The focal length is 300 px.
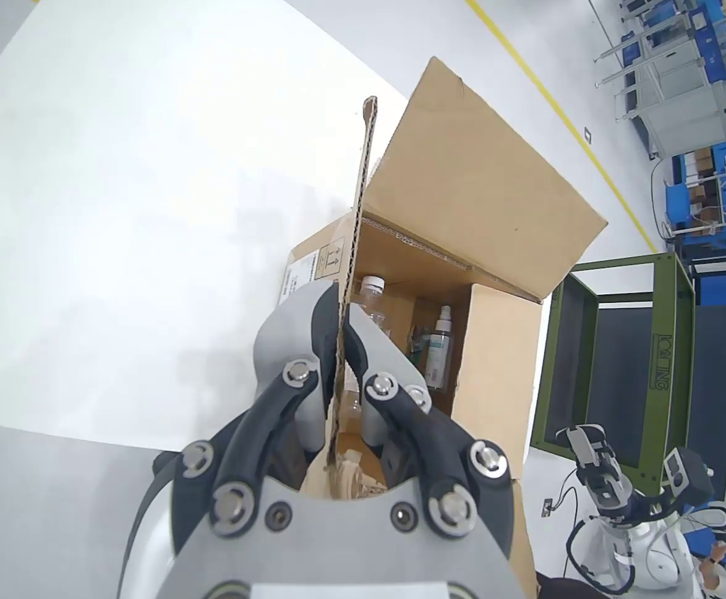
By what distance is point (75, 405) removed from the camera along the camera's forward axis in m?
0.250

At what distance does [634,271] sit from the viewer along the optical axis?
270.7cm

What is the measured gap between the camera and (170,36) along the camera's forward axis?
12.40 inches

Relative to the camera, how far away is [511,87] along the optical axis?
1909 millimetres

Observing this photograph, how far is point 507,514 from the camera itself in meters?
0.068

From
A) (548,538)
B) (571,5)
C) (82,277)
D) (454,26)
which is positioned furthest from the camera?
(571,5)

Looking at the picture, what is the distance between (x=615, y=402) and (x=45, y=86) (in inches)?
70.46

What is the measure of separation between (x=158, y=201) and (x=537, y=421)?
3.950 ft

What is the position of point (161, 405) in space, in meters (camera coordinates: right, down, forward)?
(-0.214, 0.113, 0.292)

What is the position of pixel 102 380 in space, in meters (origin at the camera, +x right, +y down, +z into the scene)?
(-0.258, 0.080, 0.265)

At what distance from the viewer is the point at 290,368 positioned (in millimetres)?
93

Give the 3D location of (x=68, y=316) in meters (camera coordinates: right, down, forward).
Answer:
(-0.283, 0.015, 0.254)

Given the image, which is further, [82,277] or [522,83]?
[522,83]

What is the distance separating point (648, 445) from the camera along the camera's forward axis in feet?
2.515

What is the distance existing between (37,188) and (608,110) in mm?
4299

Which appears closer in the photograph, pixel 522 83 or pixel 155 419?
pixel 155 419

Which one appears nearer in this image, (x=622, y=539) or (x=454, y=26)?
(x=622, y=539)

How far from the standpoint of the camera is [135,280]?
28.8 cm

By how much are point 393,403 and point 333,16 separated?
5.287 ft

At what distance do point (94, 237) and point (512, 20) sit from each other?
2850mm

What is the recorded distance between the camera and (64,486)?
0.851ft

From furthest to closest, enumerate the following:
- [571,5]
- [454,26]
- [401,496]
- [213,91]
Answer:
[571,5] > [454,26] > [213,91] > [401,496]

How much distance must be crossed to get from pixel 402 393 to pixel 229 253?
315 millimetres
